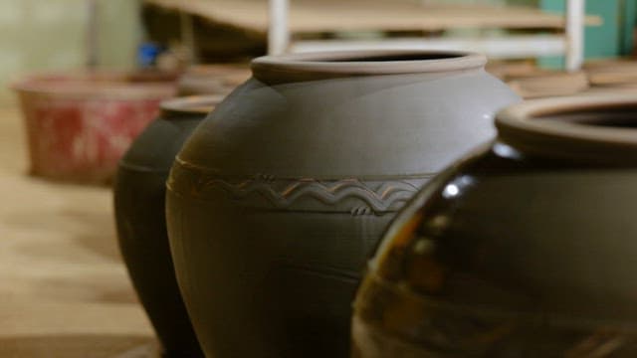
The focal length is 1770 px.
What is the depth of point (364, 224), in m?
2.43
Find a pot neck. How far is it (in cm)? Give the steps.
Pixel: (361, 65)
Opposite edges: (252, 69), (485, 59)
Apparent size = √((485 - 252)² + (69 - 59)²) = 233 px
Actual size ≈ 33.5 cm
Depth = focal length × actual size / apparent size = 1770 × 33.5 / 233 = 254.5 cm
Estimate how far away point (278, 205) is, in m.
2.46
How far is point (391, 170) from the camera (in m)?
2.43
